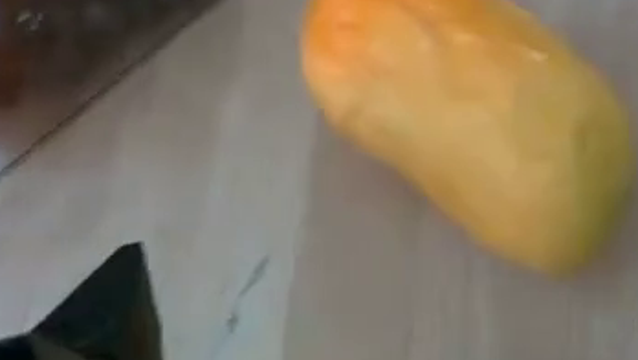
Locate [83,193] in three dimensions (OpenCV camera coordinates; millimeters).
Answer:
(-105, 6, 291)

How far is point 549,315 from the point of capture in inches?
6.02

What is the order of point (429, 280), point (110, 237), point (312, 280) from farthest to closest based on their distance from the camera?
1. point (110, 237)
2. point (312, 280)
3. point (429, 280)

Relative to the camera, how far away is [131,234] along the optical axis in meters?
0.263

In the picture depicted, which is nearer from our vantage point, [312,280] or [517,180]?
[517,180]

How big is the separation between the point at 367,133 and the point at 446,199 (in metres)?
0.027

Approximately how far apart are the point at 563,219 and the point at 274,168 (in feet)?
0.420

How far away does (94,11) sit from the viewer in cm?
26.4

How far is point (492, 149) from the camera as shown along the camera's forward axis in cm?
12.3

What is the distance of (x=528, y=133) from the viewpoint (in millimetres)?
120

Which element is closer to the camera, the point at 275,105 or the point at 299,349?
the point at 299,349

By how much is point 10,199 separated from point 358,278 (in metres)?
0.213

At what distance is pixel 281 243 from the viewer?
0.215 m

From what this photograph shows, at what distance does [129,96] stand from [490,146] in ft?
0.699

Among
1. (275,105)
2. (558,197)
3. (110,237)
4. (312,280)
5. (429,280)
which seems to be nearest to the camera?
(558,197)

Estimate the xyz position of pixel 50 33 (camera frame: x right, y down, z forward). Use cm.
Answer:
(-10.9, -6.1, 26.7)

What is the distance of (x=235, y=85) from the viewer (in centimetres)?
25.4

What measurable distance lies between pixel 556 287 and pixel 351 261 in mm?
68

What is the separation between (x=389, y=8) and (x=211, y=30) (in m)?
0.147

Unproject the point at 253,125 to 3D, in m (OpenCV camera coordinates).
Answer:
(-0.024, -0.021, 0.240)

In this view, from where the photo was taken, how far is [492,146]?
4.83 inches

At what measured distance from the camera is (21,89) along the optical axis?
0.284 meters

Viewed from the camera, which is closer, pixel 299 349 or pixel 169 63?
pixel 299 349
